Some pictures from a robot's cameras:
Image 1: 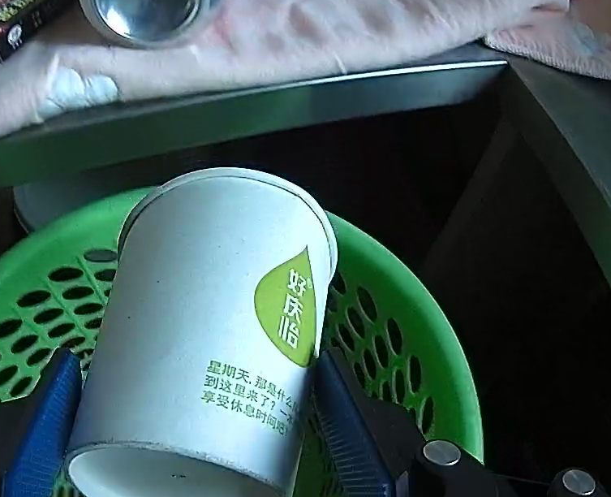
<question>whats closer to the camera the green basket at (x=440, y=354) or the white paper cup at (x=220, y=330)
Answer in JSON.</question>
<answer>{"answer": "white paper cup"}</answer>
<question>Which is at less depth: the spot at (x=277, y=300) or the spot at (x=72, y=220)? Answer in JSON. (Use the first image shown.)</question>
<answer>{"answer": "spot at (x=277, y=300)"}</answer>
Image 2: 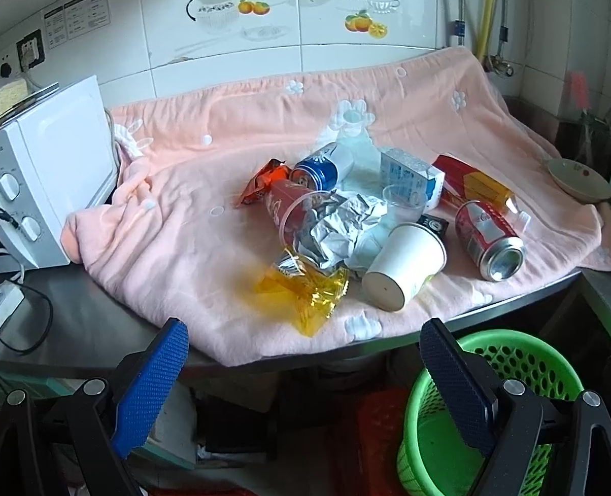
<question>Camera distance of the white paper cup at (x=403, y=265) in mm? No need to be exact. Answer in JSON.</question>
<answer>{"answer_mm": 302}</answer>
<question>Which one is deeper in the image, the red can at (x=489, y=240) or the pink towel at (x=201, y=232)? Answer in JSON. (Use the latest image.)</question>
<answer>{"answer": "pink towel"}</answer>
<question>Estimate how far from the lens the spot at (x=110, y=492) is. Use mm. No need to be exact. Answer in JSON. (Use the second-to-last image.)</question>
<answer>{"answer_mm": 102}</answer>
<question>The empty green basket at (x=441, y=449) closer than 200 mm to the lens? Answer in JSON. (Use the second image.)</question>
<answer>{"answer": false}</answer>
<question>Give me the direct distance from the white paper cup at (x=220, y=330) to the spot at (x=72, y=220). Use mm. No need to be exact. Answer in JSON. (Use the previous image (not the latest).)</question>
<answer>{"answer_mm": 180}</answer>
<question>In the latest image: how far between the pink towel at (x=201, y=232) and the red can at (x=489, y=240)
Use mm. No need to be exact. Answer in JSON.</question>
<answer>{"answer_mm": 387}</answer>
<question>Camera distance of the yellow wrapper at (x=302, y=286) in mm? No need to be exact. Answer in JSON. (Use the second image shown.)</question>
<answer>{"answer_mm": 292}</answer>
